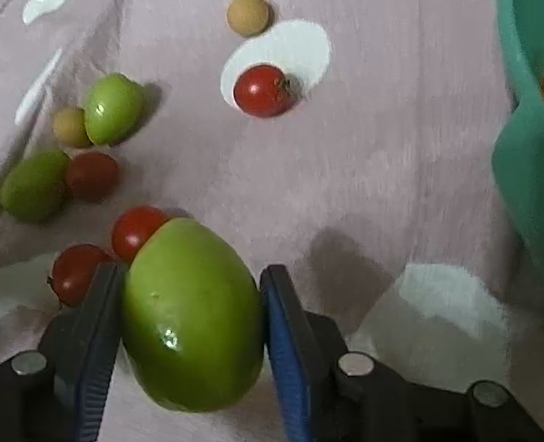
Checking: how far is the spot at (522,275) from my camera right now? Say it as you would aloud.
One hundred twenty-one millimetres
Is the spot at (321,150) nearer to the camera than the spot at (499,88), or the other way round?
The spot at (499,88)
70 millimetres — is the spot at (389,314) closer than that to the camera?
No
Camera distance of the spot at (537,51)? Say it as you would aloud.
One hundred forty-five millimetres
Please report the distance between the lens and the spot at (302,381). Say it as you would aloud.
Eighty-one millimetres
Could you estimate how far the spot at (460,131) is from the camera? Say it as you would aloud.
One hundred fifty-seven millimetres
